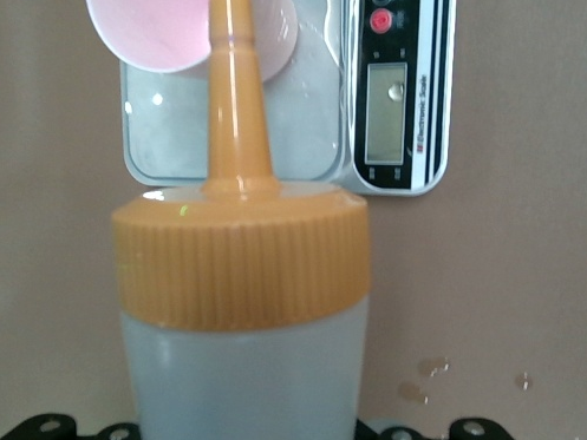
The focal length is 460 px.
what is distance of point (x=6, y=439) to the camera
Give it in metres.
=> approximately 0.097 m
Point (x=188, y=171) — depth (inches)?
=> approximately 11.2 in
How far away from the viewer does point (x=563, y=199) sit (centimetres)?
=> approximately 24.8 cm
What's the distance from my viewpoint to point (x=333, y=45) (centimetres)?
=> approximately 24.6 cm
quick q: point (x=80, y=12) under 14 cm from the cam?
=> no
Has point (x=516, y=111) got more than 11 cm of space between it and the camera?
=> yes
